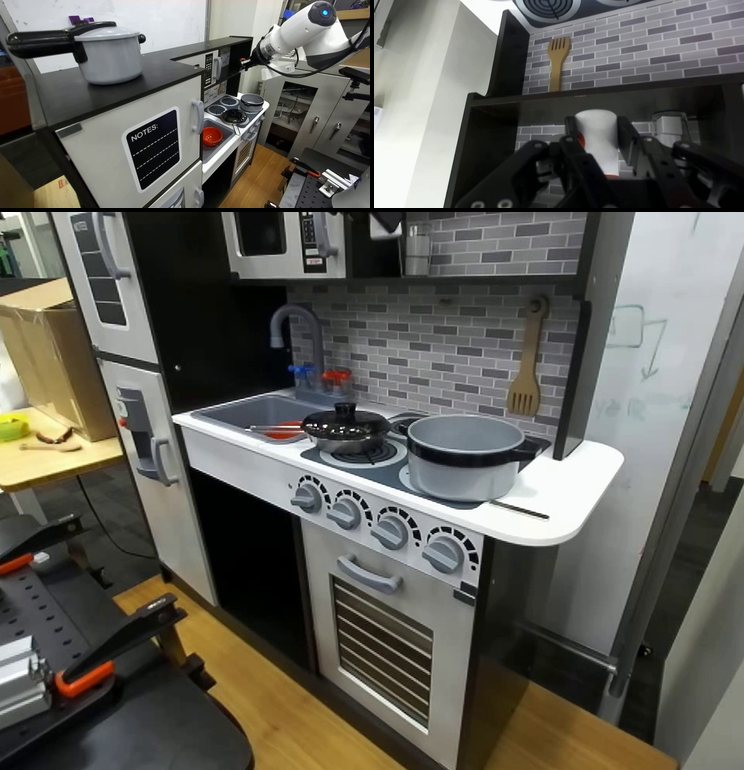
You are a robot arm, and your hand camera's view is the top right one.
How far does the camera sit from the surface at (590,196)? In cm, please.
7.5 centimeters
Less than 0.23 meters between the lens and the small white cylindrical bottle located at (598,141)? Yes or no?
Yes
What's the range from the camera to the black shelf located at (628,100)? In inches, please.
9.4 inches
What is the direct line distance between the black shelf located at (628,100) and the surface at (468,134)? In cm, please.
21.4 centimeters
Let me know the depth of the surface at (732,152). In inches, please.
7.1 inches
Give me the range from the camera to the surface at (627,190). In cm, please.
8.9 centimeters
